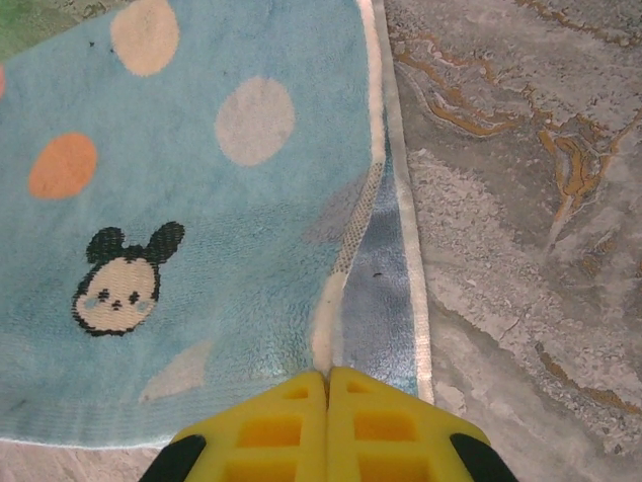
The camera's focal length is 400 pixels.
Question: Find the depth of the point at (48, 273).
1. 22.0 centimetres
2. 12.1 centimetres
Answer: 1. 22.0 centimetres

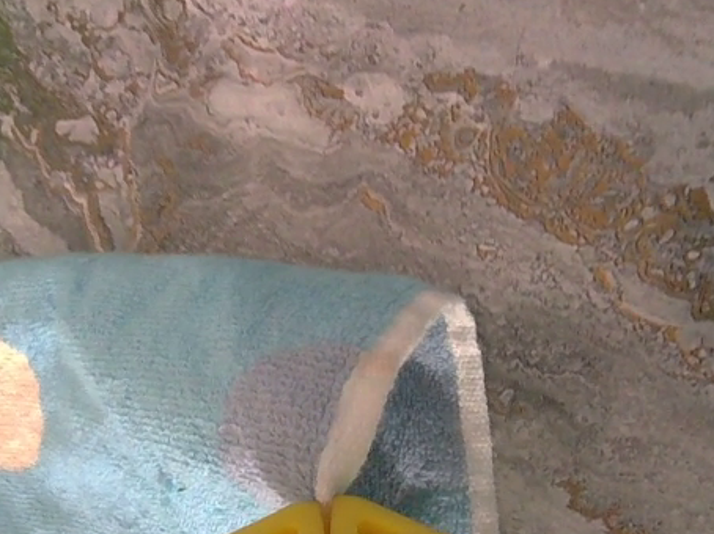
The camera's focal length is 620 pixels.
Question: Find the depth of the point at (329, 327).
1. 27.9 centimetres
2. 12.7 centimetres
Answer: 2. 12.7 centimetres

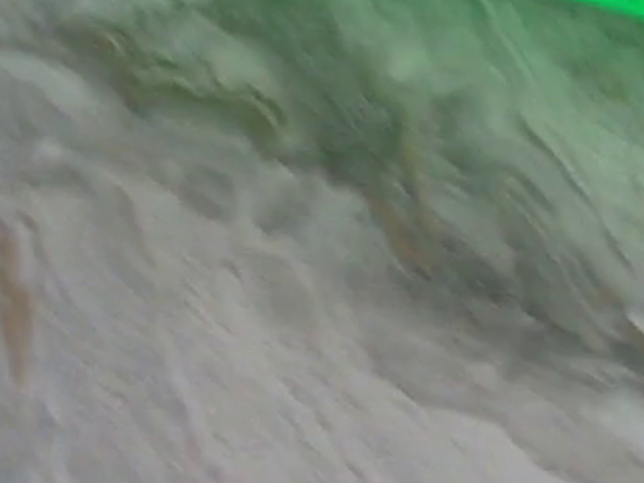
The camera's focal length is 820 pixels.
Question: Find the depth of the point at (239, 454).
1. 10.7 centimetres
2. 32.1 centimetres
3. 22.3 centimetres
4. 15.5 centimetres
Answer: 3. 22.3 centimetres

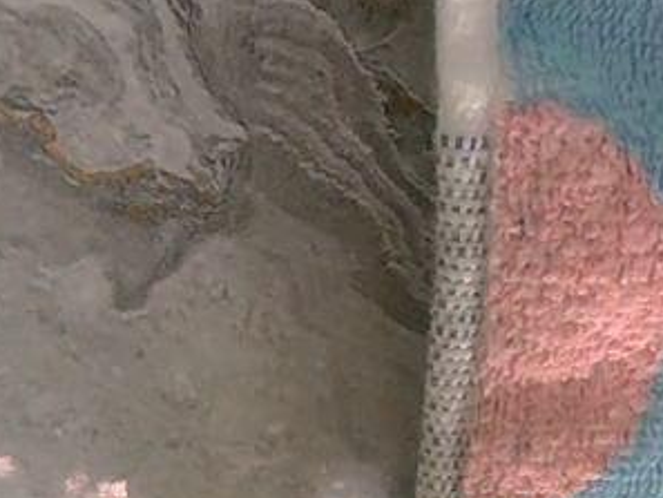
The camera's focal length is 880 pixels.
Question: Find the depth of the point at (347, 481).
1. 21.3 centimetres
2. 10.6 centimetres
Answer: 2. 10.6 centimetres

